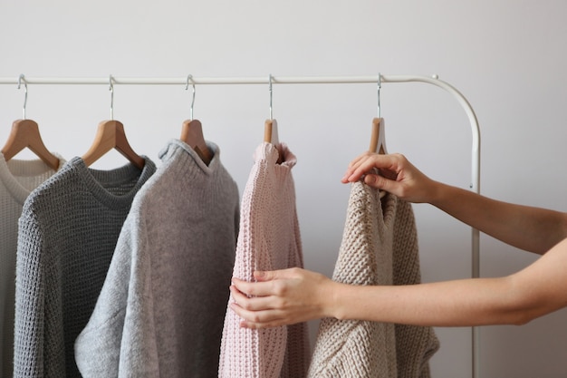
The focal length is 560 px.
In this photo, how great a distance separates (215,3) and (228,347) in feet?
3.04

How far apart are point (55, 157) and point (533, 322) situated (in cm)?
120

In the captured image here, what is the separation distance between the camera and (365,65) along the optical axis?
4.61 feet

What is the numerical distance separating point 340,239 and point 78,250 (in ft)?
2.27

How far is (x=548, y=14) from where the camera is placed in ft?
4.45

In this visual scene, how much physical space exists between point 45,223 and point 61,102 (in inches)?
28.3

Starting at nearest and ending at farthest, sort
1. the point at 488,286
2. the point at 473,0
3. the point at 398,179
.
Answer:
1. the point at 488,286
2. the point at 398,179
3. the point at 473,0

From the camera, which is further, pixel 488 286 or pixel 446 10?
pixel 446 10

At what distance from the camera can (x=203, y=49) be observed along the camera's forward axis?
144cm

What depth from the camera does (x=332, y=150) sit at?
1424 mm

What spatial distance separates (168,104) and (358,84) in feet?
1.62

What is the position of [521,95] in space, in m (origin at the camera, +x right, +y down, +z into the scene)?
(0.58, -0.23, 1.38)

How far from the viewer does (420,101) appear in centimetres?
140

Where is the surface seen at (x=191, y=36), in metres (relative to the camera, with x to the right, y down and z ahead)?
(-0.23, -0.39, 1.44)

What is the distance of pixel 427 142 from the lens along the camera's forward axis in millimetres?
1404

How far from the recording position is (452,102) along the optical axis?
1.40m

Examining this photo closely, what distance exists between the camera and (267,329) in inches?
32.8

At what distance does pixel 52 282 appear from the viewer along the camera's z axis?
88 centimetres

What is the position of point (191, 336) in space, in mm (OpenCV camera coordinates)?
(-163, 262, 999)

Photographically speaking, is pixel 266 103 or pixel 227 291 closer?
pixel 227 291

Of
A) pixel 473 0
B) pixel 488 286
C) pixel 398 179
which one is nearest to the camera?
pixel 488 286

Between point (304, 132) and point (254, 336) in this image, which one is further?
point (304, 132)

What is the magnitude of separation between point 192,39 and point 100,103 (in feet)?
0.99
